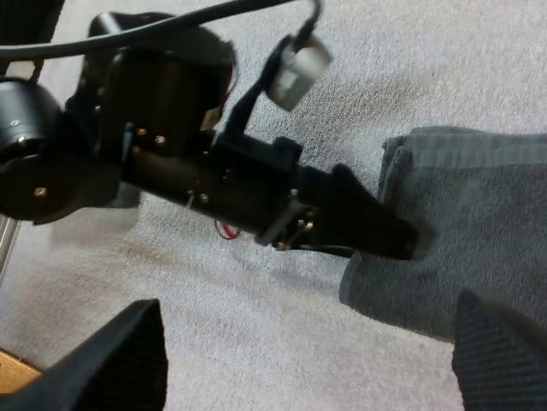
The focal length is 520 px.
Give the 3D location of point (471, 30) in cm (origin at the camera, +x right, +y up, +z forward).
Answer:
(15.2, 14.6, 41.7)

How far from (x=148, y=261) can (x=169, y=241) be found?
3.2 cm

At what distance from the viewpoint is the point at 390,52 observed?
450 millimetres

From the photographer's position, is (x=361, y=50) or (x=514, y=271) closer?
(x=514, y=271)

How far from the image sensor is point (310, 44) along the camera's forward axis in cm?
30.9

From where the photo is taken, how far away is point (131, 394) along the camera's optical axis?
9.3cm

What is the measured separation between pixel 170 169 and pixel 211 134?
33mm

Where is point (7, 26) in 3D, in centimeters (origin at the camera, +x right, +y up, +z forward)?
(-57.1, 39.3, 109.8)

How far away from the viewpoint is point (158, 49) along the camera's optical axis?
25.4 cm

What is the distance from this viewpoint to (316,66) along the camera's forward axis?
12.32 inches

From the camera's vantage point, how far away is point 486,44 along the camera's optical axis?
1.337 ft

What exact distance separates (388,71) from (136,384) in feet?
1.313

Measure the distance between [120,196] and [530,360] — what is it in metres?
0.514

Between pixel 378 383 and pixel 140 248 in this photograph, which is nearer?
pixel 378 383

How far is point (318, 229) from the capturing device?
0.320m

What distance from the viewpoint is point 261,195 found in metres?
0.314

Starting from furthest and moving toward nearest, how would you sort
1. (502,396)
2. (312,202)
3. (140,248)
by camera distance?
(140,248), (312,202), (502,396)

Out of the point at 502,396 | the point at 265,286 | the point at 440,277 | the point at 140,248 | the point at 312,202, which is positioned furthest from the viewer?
the point at 140,248

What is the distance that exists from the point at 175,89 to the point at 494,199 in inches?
9.36

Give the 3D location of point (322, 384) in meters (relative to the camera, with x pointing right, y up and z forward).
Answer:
(0.033, -0.131, 0.402)

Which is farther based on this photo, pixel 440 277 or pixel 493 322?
pixel 440 277

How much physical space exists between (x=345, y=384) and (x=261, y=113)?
26.0cm

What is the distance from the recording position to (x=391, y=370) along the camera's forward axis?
0.379m
